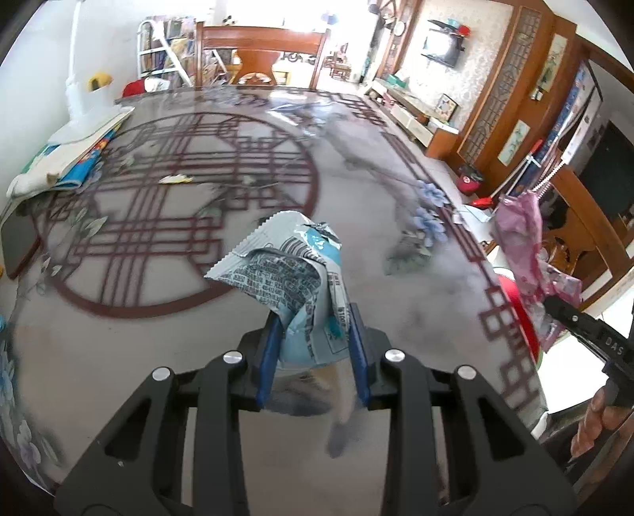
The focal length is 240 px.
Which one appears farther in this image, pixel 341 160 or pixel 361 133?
pixel 361 133

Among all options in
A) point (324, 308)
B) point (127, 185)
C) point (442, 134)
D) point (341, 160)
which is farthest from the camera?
point (442, 134)

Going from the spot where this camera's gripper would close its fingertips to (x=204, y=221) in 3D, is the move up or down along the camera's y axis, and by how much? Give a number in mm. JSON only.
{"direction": "up", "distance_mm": 64}

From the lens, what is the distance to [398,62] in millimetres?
2913

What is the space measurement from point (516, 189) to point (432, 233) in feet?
7.353

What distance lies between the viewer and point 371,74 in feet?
11.699

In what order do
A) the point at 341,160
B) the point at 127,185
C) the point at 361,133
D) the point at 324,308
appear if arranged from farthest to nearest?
the point at 361,133, the point at 341,160, the point at 127,185, the point at 324,308

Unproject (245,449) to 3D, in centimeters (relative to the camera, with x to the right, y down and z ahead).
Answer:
(-4.8, 13.9, 12.1)

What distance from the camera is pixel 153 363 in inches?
5.63

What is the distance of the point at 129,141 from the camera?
1.026 ft

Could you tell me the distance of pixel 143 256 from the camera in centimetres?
19.6

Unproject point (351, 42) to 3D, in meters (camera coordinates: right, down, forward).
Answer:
(0.717, -4.082, 3.485)

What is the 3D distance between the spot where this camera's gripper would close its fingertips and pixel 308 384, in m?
0.073

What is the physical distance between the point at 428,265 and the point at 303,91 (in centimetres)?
59.7

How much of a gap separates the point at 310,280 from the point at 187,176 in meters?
0.257

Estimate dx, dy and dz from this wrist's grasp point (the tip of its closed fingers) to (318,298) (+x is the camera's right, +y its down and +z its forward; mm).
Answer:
(2, -12, -20)

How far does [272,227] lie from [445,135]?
2.721 m

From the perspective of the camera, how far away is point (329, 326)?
11.0cm

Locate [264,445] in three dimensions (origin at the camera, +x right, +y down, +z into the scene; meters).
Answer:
(-0.035, 0.136, 0.127)

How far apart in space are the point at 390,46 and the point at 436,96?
1.617 metres

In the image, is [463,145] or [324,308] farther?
[463,145]

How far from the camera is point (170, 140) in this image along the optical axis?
0.328 m

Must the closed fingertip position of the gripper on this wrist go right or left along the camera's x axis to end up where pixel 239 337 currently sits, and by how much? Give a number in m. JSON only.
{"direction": "left", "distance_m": 0.059}

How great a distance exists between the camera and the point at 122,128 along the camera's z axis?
340 millimetres

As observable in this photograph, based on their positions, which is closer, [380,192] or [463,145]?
[380,192]

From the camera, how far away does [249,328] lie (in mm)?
181

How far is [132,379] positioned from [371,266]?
9.66 inches
